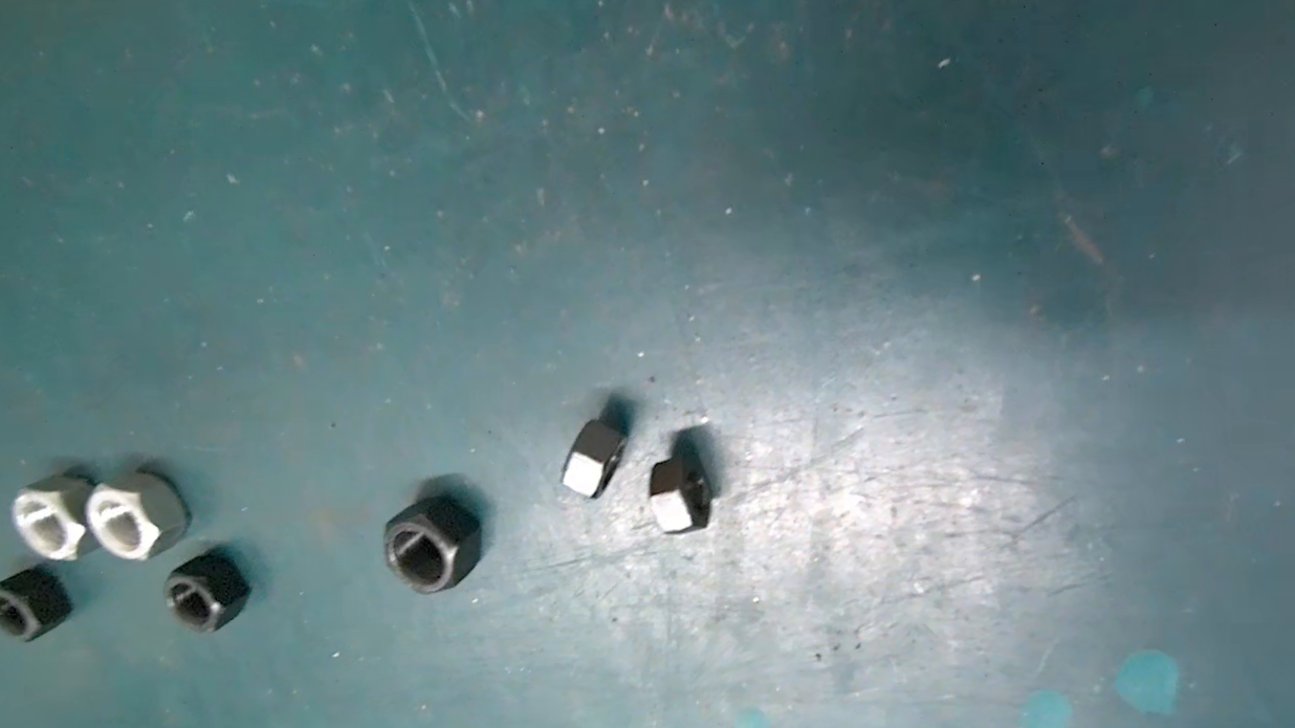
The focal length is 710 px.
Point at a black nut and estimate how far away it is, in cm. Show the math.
Location: (207, 589)
Edges: (175, 615), (237, 569)
Span in the image = √((237 - 175)² + (615 - 569)²) = 77 px
Physical span ≈ 2.5 cm
Distance from the camera = focal length · physical span / span in the image = 710 · 2.5 / 77 = 23.1 cm
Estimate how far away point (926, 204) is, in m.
0.161
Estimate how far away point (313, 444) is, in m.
0.218
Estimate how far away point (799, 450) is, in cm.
18.5
